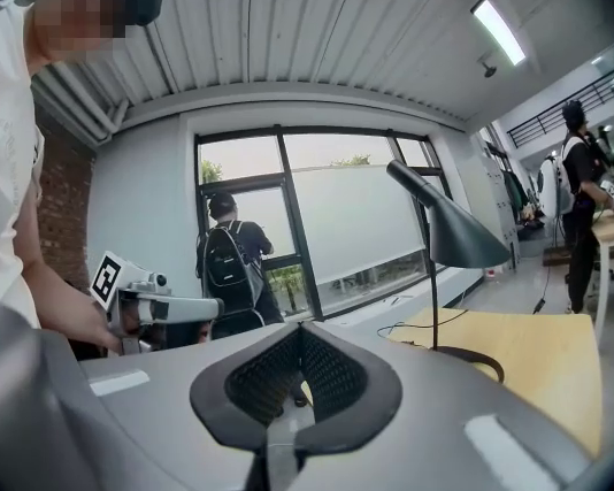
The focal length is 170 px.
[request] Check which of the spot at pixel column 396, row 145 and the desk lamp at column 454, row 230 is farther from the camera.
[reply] spot at pixel column 396, row 145
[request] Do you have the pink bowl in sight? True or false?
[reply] False
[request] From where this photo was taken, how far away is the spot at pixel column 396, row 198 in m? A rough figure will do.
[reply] 2.1
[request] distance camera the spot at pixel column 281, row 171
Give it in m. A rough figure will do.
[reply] 1.7
